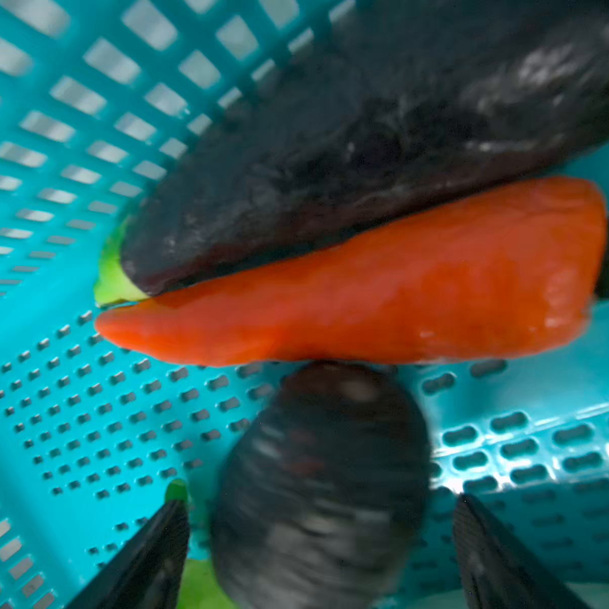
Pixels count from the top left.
Prompt: Someone directly behind the camera, looking where it looks, wants to face the carrot. Should they turn right or left?
Response: right

Prompt: Does the right side of the frame lie nearer to the carrot than the left side does?
Response: yes

